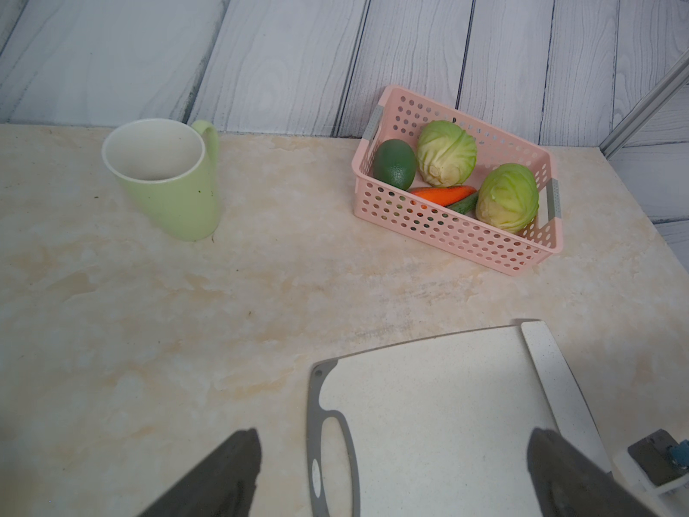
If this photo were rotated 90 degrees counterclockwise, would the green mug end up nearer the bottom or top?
Bottom.
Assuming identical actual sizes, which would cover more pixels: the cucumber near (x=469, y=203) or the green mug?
The green mug.
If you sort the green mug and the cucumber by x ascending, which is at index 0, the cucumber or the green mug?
The green mug.
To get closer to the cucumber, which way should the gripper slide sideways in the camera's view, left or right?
Right.
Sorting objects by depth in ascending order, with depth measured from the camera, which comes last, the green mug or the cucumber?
The cucumber.
